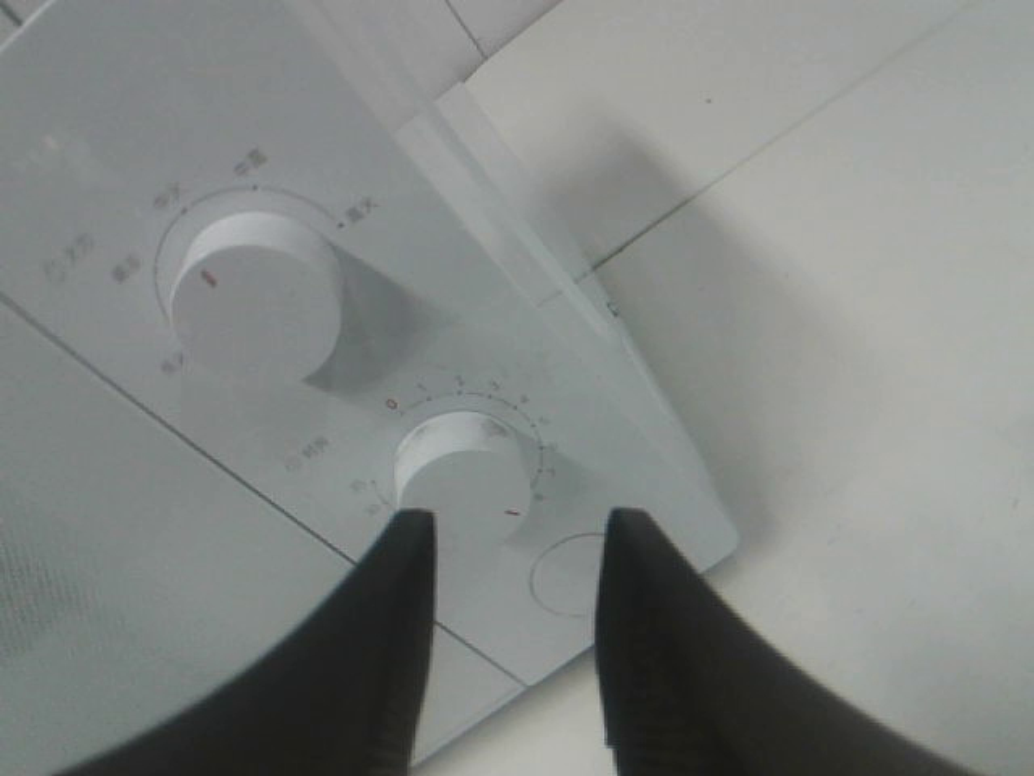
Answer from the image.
5.5 centimetres wide hole, the round button seen at (256, 295) pass or not
Answer yes or no. -> Yes.
